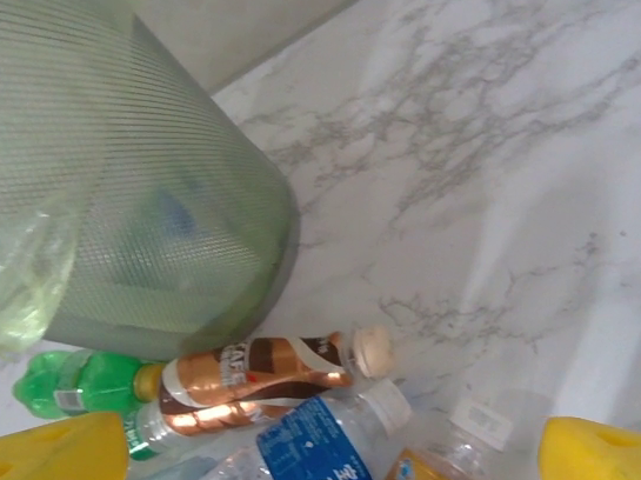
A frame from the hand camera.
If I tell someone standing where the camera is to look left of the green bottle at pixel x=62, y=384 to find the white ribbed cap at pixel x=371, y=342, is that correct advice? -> no
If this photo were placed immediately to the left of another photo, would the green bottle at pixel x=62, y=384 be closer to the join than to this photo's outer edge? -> no
